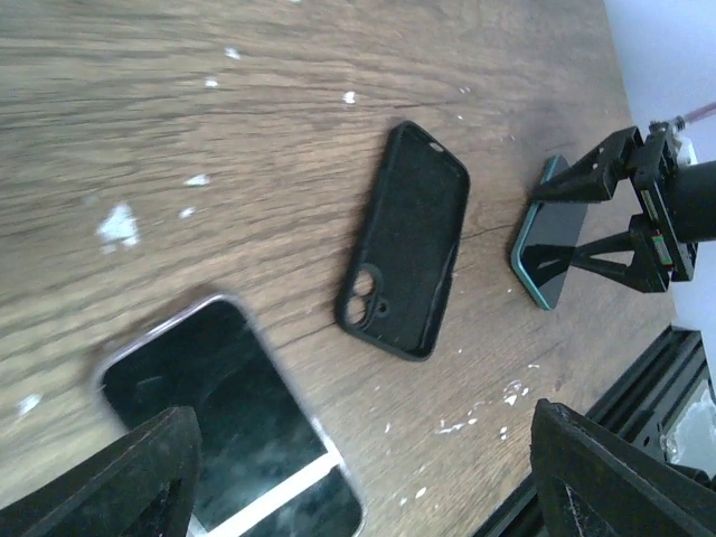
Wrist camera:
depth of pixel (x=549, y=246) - 387 mm
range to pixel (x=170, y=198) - 206 mm
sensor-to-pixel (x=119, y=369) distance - 178 mm
